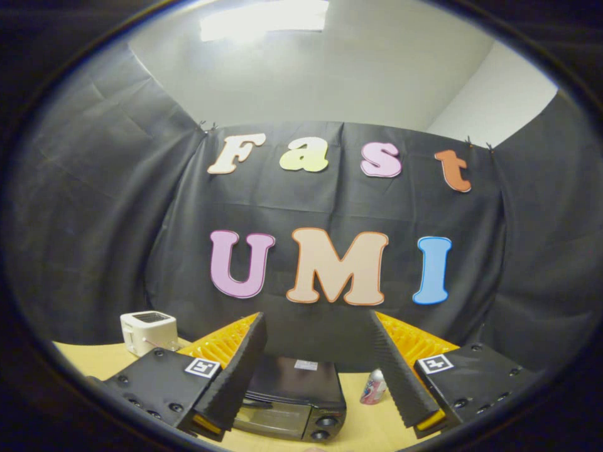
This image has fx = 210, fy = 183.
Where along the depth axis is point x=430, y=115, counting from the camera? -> Point x=430, y=115 sits about 1.762 m away.
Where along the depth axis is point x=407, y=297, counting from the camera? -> Point x=407, y=297 sits about 0.645 m away.
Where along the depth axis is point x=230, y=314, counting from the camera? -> Point x=230, y=314 sits about 0.706 m away.
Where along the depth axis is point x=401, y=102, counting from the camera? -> Point x=401, y=102 sits about 1.697 m away.
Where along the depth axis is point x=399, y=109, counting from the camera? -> Point x=399, y=109 sits about 1.820 m away.
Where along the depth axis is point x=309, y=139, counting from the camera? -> Point x=309, y=139 sits about 0.984 m away.
